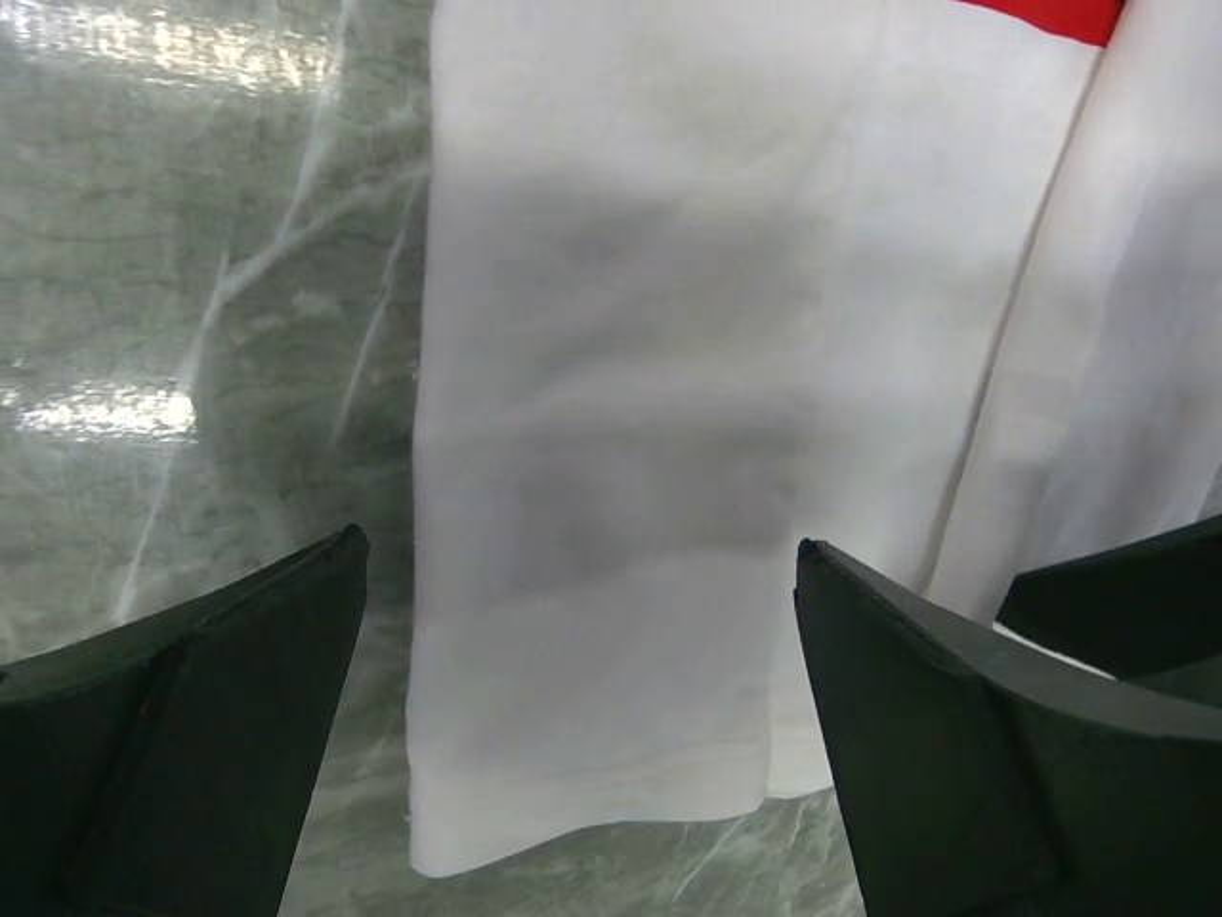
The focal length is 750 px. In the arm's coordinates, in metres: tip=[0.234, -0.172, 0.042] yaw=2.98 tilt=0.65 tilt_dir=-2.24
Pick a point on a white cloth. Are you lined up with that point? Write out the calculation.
White cloth: pixel (732, 230)
Where the gripper would land if lowered vertically: (537, 497)
Offset right in the picture ≈ 0.046 m
Offset up in the picture ≈ 0.061 m
Picture right, in the arm's axes = (cos(yaw), sin(yaw)) = (cos(2.98), sin(2.98)) = (-0.987, 0.161)
Picture up, in the arm's axes = (-sin(yaw), cos(yaw)) = (-0.161, -0.987)
Move = offset right · picture right + offset up · picture up = 0.046 · (-0.987, 0.161) + 0.061 · (-0.161, -0.987) = (-0.055, -0.053) m
New position = tip + move = (0.234, -0.172) + (-0.055, -0.053) = (0.179, -0.225) m
Distance to move = √((-0.055)² + (-0.053)²) = 0.076 m
Lined up (within 0.02 m)? 0.076 ≥ 0.02, so no
